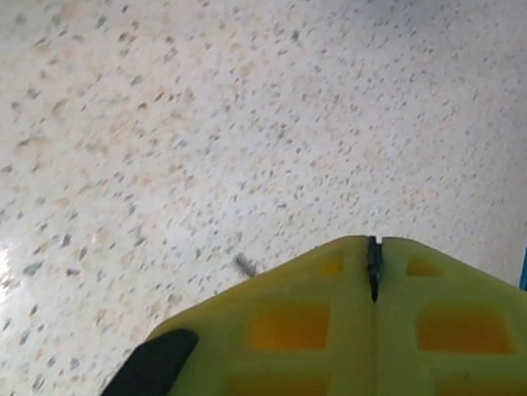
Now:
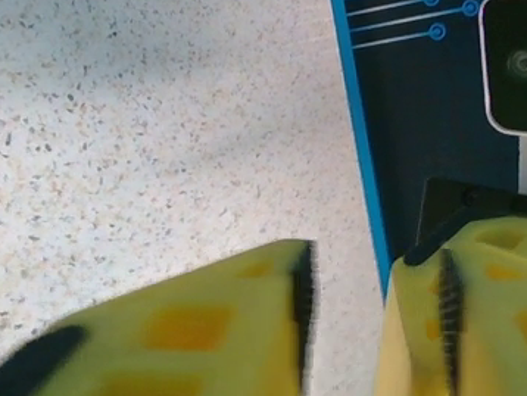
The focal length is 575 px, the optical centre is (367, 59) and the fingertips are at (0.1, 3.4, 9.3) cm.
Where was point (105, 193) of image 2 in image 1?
[373, 49]
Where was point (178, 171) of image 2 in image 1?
[427, 50]
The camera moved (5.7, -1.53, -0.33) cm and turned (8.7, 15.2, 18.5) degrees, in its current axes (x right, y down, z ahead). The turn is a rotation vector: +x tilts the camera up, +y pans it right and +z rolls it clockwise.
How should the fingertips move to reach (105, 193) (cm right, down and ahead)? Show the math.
In image 1: (373, 49)
Lens distortion: small
Corrected for the turn = (373, 49) rotated by (-8.7, -15.2, -18.5) degrees = (230, 161)
Shift in x = 230 − 105 = 125 px
Pixels from centre = 230 − 367 = -137 px
Depth = (focal length × move right − pixels from centre × move ahead) / shift = (575 × 5.7 − (-137) × (-0.33)) / 125 = (3277.5 − 45.21) / 125 = 3232.29 / 125 = 25.9 cm
Right of the camera ≈ -11.9 cm
Down from the camera ≈ 6.1 cm
From the fingertips = (right, down, depth) − fingertips = (-11.9, 6.1, 25.9) − (0.1, 3.4, 9.3) = (-12.0, 2.7, 16.6) cm
Would closing now pinch that exact spot? no
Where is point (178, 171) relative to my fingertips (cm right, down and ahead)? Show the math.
In image 1: (427, 50)
Lens distortion: small
Corrected for the turn = (427, 50) rotated by (-8.7, -15.2, -18.5) degrees = (284, 143)
Shift in x = 284 − 178 = 106 px
Pixels from centre = 284 − 367 = -83 px
Depth = (focal length × move right − pixels from centre × move ahead) / shift = (575 × 5.7 − (-83) × (-0.33)) / 106 = (3277.5 − 27.39) / 106 = 3250.11 / 106 = 30.7 cm
Right of the camera = (x − centre x) × depth / focal length = (178 − 367) × 30.7 / 575 = -10.1 cm
Down from the camera = (y − centre y) × depth / focal length = (171 − 59) × 30.7 / 575 = 6.0 cm
From the fingertips = (right, down, depth) − fingertips = (-10.1, 6.0, 30.7) − (0.1, 3.4, 9.3) = (-10.2, 2.6, 21.4) cm
Would closing now pinch that exact spot? no
